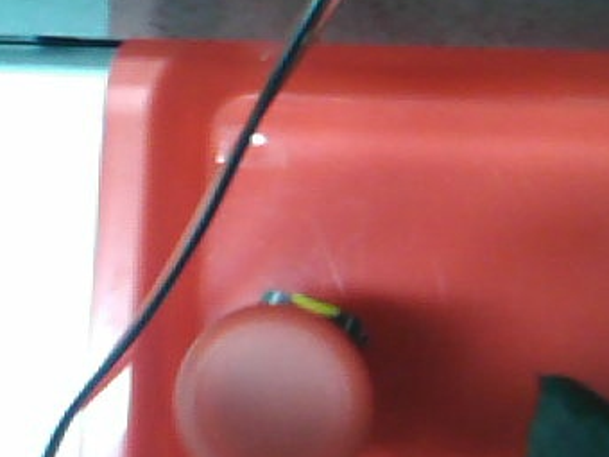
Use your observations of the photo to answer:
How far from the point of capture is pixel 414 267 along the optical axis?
0.239 m

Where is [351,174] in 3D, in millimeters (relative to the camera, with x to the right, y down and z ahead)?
(13, -15, 241)

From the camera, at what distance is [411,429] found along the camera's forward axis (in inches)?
9.22

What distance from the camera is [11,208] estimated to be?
9.68 inches

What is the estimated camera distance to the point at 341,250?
239mm

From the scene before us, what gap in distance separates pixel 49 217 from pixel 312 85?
83 mm

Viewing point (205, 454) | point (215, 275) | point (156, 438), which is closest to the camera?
point (205, 454)

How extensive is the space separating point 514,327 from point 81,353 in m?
0.117

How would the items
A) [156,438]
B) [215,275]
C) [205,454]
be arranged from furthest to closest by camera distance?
1. [215,275]
2. [156,438]
3. [205,454]

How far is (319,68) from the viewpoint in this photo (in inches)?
9.07

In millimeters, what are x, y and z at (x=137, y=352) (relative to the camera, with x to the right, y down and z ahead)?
(-41, 30, 213)

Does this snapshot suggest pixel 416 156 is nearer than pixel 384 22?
No

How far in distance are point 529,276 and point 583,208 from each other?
0.023 metres

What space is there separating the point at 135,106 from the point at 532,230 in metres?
0.109

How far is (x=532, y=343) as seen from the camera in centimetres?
23.6

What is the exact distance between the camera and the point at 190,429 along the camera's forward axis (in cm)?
16.4

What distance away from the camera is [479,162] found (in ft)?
0.788

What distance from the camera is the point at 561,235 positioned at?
23.8 cm

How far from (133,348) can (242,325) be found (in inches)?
2.23

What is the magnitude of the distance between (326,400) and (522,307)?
0.092 m

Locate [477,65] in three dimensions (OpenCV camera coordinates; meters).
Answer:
(0.043, -0.040, 0.221)

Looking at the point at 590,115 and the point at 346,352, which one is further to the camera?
the point at 590,115

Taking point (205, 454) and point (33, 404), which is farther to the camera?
point (33, 404)
